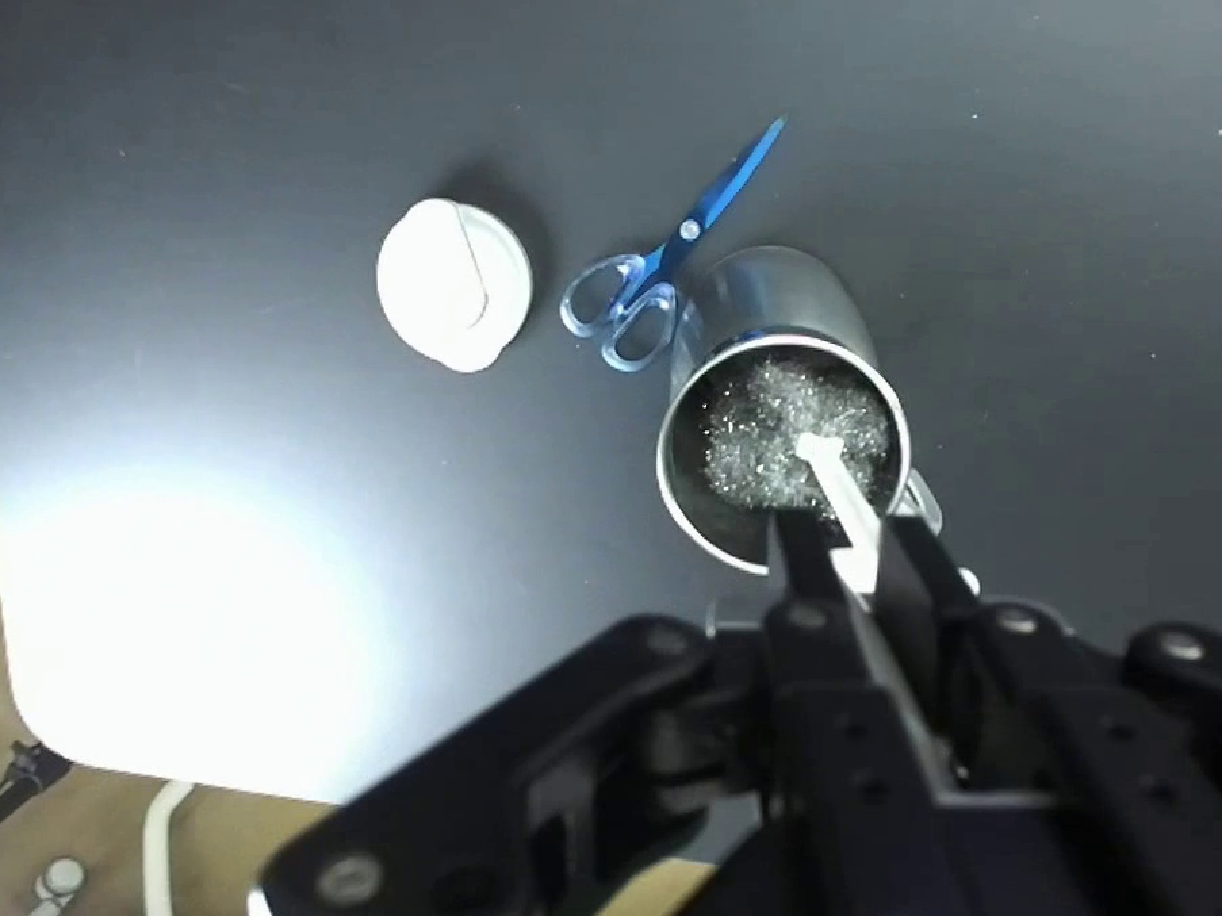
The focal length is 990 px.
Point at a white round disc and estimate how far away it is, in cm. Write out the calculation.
Pixel: (458, 278)
Edge pixels: (386, 237), (520, 327)
Size in the image = sqrt((520 - 386)**2 + (327 - 237)**2) = 161 px
True size ~ 8.8 cm
Depth = focal length * true size / size in the image = 990 * 8.8 / 161 = 54.1 cm
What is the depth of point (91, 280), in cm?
59.4
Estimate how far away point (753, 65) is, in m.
0.514
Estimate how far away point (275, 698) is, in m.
0.668
